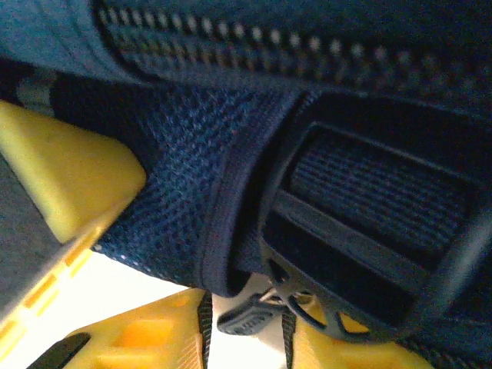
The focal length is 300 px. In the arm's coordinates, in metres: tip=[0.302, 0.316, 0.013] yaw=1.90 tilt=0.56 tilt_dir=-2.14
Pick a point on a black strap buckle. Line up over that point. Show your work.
Black strap buckle: at (317, 253)
Spot straight below the gripper: (249, 301)
Gap right in the image ≈ 0.025 m
Gap up in the image ≈ 0.025 m
Image right, in the arm's axes = (cos(yaw), sin(yaw)) = (cos(1.90), sin(1.90)) = (-0.323, 0.946)
Image up, in the arm's axes = (-sin(yaw), cos(yaw)) = (-0.946, -0.323)
Move = gap right * image right + gap up * image up = 0.025 * (-0.323, 0.946) + 0.025 * (-0.946, -0.323) = (-0.032, 0.016) m
New position = tip + move = (0.302, 0.316) + (-0.032, 0.016) = (0.270, 0.332) m
Distance to move = sqrt((-0.032)^2 + 0.016^2) = 0.036 m
Lined up already (within 0.02 m)? 0.036 >= 0.02, so no
